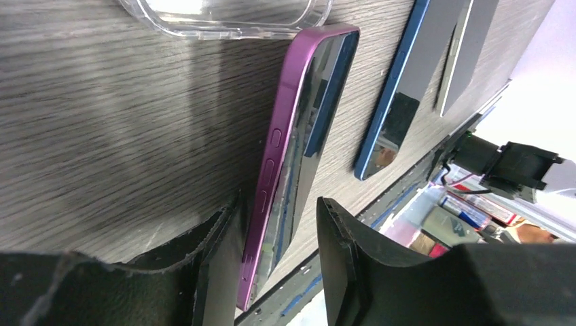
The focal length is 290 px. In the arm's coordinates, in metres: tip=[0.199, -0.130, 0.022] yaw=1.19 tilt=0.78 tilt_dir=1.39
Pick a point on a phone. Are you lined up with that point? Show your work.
Phone: at (318, 58)
Where the gripper would land if lowered vertically: (281, 199)
Offset right in the image ≈ 0.007 m
Offset up in the image ≈ 0.075 m
Image right, in the arm's axes = (cos(yaw), sin(yaw)) = (cos(1.19), sin(1.19)) = (0.372, 0.928)
Image up, in the arm's axes = (-sin(yaw), cos(yaw)) = (-0.928, 0.372)
Move = offset right · image right + offset up · image up = 0.007 · (0.372, 0.928) + 0.075 · (-0.928, 0.372) = (-0.067, 0.034) m
Target = tip + move = (0.199, -0.130) + (-0.067, 0.034) = (0.132, -0.096) m
Distance to move = √((-0.067)² + 0.034²) = 0.075 m
Lined up (within 0.02 m)? 0.075 ≥ 0.02, so no
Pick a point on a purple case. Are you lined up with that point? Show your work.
Purple case: at (306, 41)
Where the gripper would land if lowered vertically: (281, 199)
Offset right in the image ≈ 0.001 m
Offset up in the image ≈ 0.080 m
Image right, in the arm's axes = (cos(yaw), sin(yaw)) = (cos(1.19), sin(1.19)) = (0.372, 0.928)
Image up, in the arm's axes = (-sin(yaw), cos(yaw)) = (-0.928, 0.372)
Move = offset right · image right + offset up · image up = 0.001 · (0.372, 0.928) + 0.080 · (-0.928, 0.372) = (-0.074, 0.031) m
Target = tip + move = (0.199, -0.130) + (-0.074, 0.031) = (0.125, -0.099) m
Distance to move = √((-0.074)² + 0.031²) = 0.080 m
Lined up (within 0.02 m)? 0.080 ≥ 0.02, so no
